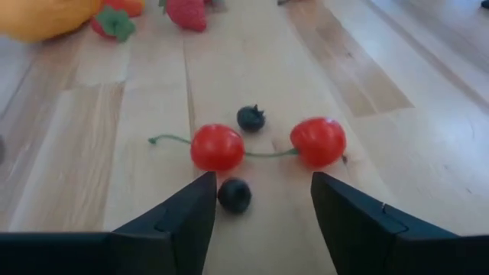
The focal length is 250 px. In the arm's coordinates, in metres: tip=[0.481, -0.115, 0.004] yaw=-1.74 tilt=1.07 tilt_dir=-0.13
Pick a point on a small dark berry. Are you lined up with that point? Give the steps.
Small dark berry: pixel (234, 193)
Where the gripper would land if lowered straight down: (269, 195)
Gap right in the picture ≈ -0.015 m
Gap up in the picture ≈ -0.005 m
Picture right, in the arm's axes = (cos(yaw), sin(yaw)) = (cos(-1.74), sin(-1.74)) = (-0.168, -0.986)
Picture up, in the arm's axes = (-sin(yaw), cos(yaw)) = (0.986, -0.168)
Move = gap right × picture right + gap up × picture up = -0.015 × (-0.168, -0.986) + (-0.005) × (0.986, -0.168) = (-0.002, 0.016) m
New position = tip + move = (0.481, -0.115) + (-0.002, 0.016) = (0.479, -0.099) m
Distance to move = √((-0.002)² + 0.016²) = 0.016 m
Lined up (within 0.02 m)? 0.016 < 0.02, so yes
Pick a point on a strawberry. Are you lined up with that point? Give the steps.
Strawberry: pixel (192, 17)
Where the gripper would land if lowered straight down: (269, 195)
Gap right in the picture ≈ -0.053 m
Gap up in the picture ≈ 0.148 m
Picture right, in the arm's axes = (cos(yaw), sin(yaw)) = (cos(-1.74), sin(-1.74)) = (-0.168, -0.986)
Picture up, in the arm's axes = (-sin(yaw), cos(yaw)) = (0.986, -0.168)
Move = gap right × picture right + gap up × picture up = -0.053 × (-0.168, -0.986) + 0.148 × (0.986, -0.168) = (0.155, 0.027) m
New position = tip + move = (0.481, -0.115) + (0.155, 0.027) = (0.636, -0.088) m
Distance to move = √(0.155² + 0.027²) = 0.157 m
Lined up (within 0.02 m)? 0.157 ≥ 0.02, so no
